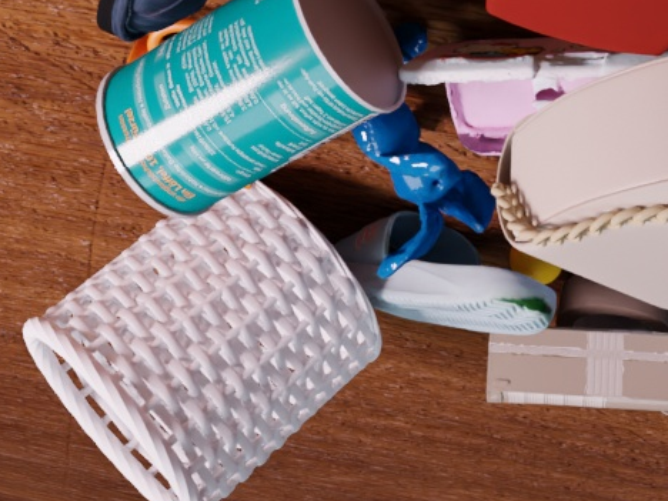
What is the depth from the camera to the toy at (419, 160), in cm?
82.3
